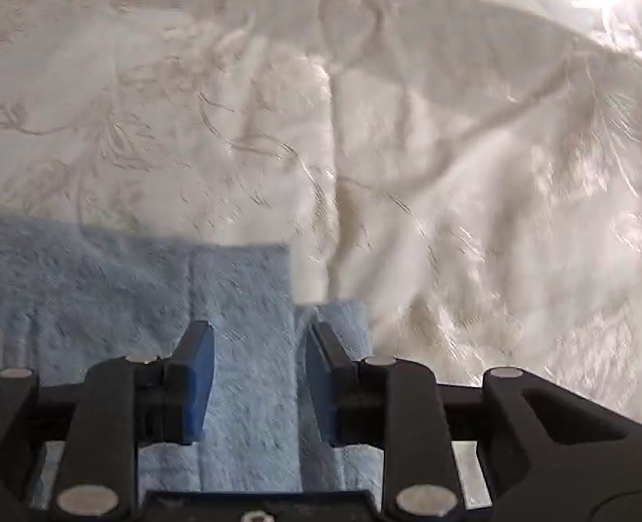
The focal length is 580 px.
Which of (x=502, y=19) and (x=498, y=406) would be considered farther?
(x=502, y=19)

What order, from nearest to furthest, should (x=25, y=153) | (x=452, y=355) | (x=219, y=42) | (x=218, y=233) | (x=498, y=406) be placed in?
(x=498, y=406) → (x=452, y=355) → (x=218, y=233) → (x=25, y=153) → (x=219, y=42)

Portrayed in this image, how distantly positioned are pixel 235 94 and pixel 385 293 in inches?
6.69

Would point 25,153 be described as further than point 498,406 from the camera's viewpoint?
Yes

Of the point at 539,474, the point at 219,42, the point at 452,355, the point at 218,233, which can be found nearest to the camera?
the point at 539,474

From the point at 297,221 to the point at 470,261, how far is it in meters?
0.094

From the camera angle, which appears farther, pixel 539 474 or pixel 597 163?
pixel 597 163

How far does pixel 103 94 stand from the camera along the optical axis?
0.371 metres

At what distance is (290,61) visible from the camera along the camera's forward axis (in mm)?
379

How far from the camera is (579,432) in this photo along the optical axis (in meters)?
0.079

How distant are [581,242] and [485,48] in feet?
0.547

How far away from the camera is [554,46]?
0.383 m

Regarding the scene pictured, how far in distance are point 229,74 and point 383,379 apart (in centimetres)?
31.9

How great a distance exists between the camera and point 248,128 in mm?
345

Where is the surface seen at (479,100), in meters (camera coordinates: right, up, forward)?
(0.105, 0.101, 0.355)

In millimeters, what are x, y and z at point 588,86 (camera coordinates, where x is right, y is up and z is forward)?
(189, 115, 358)

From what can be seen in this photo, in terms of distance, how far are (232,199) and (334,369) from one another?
0.221 m

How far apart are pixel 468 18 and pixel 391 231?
206 millimetres

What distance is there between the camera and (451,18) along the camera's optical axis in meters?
0.404

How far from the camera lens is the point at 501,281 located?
0.288m

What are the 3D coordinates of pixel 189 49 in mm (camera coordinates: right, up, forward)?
(-95, 153, 393)

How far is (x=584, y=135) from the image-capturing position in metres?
0.336

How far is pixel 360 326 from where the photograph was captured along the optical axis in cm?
26.6
